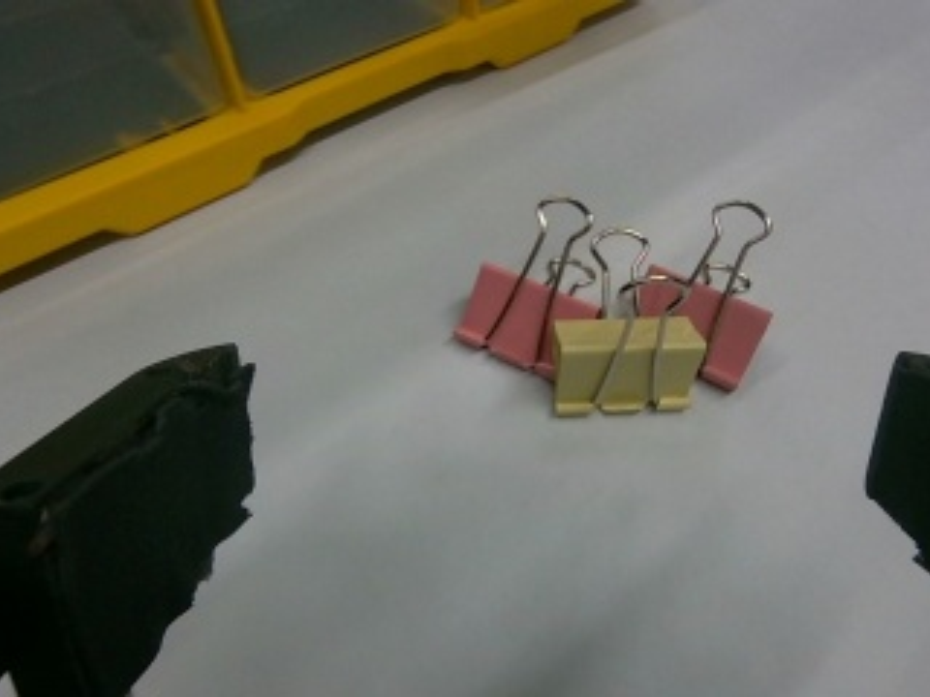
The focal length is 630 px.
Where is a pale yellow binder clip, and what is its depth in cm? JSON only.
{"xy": [626, 358], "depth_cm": 18.4}
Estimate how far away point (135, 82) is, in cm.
22.0
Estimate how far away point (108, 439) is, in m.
0.064
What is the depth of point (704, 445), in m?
0.192
